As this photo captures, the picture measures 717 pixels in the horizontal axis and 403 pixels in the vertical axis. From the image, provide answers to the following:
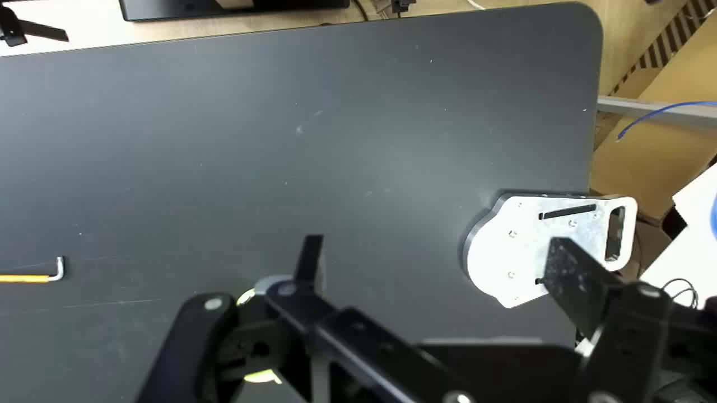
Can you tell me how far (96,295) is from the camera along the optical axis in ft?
1.801

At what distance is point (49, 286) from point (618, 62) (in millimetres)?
1951

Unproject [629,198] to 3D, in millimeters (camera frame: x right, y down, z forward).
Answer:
(419, -8, 643)

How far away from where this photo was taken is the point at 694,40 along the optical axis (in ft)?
4.956

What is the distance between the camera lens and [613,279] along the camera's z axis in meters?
0.128

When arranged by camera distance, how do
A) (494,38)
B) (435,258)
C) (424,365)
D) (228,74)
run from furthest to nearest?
(435,258) → (494,38) → (228,74) → (424,365)

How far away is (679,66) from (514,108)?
4.486ft

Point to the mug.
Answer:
(260, 376)

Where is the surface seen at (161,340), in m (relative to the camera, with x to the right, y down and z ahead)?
(-0.285, 0.195, 0.587)

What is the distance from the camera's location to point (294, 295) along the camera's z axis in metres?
0.113

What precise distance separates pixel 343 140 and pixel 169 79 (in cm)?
22.0

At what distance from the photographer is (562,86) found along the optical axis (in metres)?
0.579

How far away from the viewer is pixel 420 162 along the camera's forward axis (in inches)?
22.60

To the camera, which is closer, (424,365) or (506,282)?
(424,365)

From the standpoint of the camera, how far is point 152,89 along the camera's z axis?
485 millimetres

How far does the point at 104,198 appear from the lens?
1.682 feet

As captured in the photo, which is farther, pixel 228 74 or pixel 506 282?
pixel 506 282

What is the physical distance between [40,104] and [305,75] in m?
0.302
